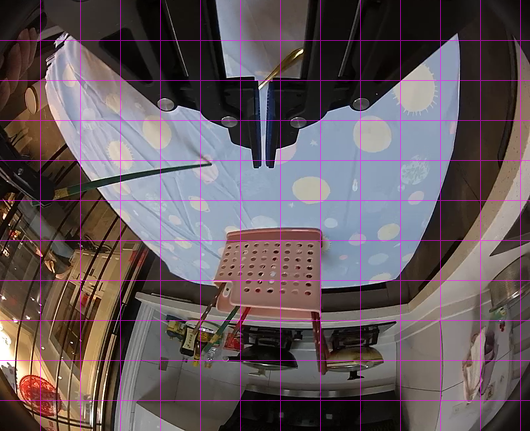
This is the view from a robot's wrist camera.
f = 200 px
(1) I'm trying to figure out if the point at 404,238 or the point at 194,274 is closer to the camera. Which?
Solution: The point at 404,238.
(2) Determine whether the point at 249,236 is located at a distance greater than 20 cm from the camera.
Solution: Yes.
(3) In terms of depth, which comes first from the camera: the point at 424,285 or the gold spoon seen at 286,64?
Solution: The gold spoon seen at 286,64.
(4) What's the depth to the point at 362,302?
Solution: 65.3 cm.
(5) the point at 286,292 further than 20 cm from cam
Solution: Yes.
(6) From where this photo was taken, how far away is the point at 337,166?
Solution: 25.2 cm.
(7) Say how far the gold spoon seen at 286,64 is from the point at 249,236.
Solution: 29.1 cm.
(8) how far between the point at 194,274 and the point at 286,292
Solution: 40.4 cm.
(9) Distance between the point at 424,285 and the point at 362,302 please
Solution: 25.4 cm.
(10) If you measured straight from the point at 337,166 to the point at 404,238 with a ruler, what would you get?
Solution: 22.5 cm.
